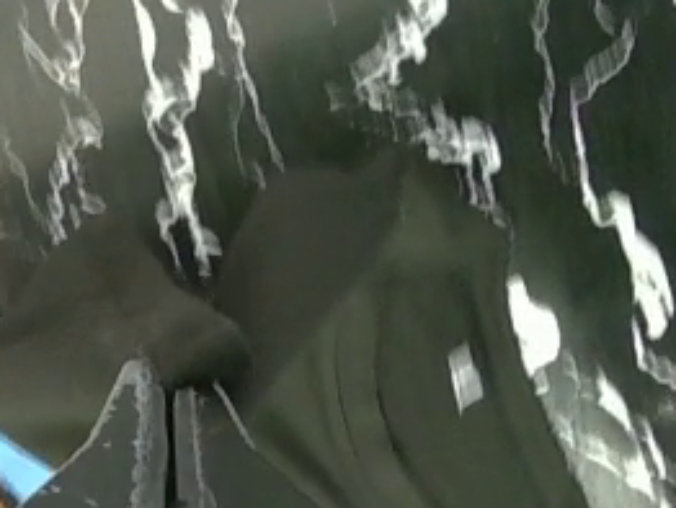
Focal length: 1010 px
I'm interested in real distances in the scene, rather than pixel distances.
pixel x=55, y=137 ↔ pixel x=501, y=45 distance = 22 cm
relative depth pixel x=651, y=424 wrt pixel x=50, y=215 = -7 cm
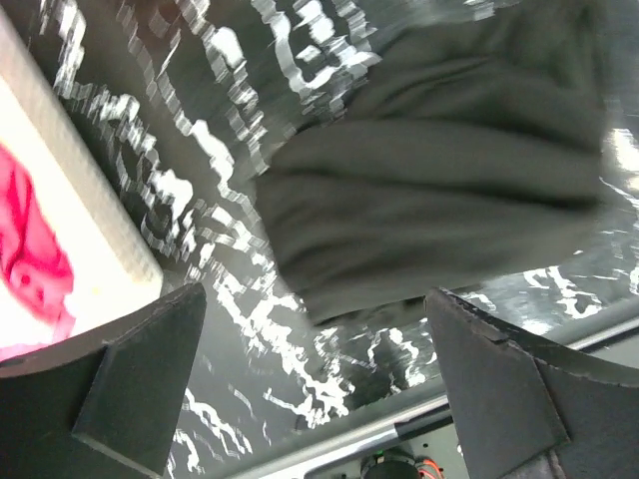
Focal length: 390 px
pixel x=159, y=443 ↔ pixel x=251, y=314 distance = 28 cm
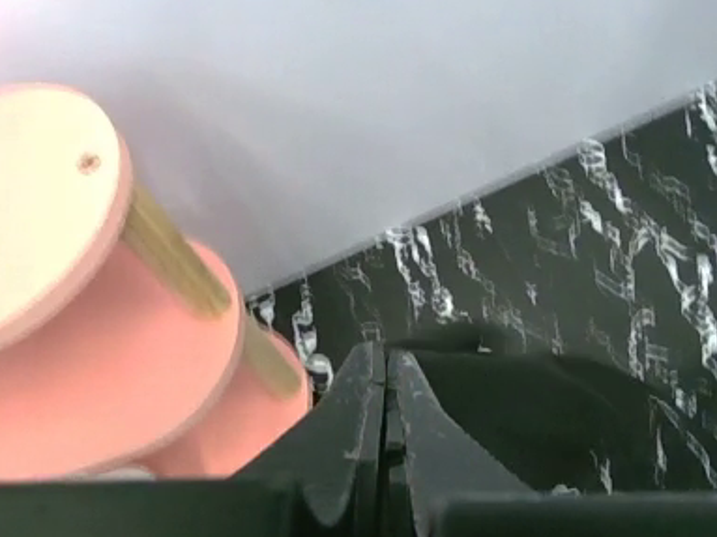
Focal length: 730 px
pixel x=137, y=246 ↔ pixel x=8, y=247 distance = 8 cm
